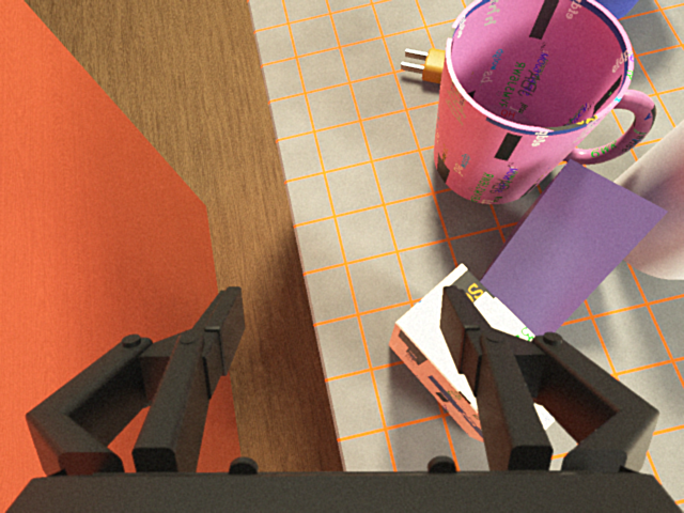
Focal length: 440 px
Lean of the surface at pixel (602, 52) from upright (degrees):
3
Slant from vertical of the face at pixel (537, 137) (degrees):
2
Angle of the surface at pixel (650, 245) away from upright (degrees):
0
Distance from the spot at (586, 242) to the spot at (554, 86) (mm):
112
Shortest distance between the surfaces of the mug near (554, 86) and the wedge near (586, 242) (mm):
7
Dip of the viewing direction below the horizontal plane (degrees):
72
